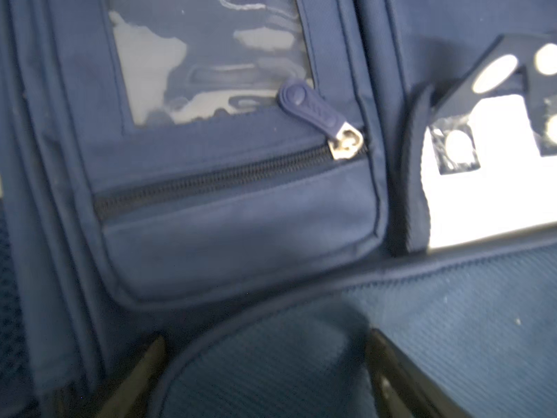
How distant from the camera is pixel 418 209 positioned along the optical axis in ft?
0.34

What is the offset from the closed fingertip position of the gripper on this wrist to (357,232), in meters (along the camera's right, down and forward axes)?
(0.040, -0.041, 0.007)

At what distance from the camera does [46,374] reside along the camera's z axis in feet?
0.24

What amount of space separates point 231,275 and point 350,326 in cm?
4.9

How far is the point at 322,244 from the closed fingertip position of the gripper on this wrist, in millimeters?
45

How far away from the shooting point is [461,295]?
103 mm

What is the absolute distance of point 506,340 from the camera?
106 mm

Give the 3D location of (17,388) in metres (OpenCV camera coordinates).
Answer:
(-0.088, 0.057, 0.073)

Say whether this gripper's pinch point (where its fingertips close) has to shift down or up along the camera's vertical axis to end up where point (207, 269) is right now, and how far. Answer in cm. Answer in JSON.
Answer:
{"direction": "up", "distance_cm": 2.9}

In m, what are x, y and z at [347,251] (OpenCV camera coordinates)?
(0.028, 0.016, 0.099)

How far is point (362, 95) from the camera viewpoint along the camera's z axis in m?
0.10

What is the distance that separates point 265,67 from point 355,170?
0.183 ft

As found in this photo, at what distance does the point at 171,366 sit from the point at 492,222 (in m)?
0.14

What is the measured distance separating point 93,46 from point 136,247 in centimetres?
7.2

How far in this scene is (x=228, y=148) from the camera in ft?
0.30

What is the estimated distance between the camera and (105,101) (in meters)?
0.08

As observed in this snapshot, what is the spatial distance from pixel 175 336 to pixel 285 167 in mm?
74

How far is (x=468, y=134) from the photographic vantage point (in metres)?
0.11

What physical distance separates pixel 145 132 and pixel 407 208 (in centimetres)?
10.9

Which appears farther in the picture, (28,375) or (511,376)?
(511,376)

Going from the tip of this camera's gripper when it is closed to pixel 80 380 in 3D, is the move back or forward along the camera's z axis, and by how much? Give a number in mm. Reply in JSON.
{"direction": "back", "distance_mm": 17}

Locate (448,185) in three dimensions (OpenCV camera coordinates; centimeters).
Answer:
(7.3, -1.0, 10.6)

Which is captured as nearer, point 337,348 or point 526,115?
point 337,348

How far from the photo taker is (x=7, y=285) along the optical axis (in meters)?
0.08
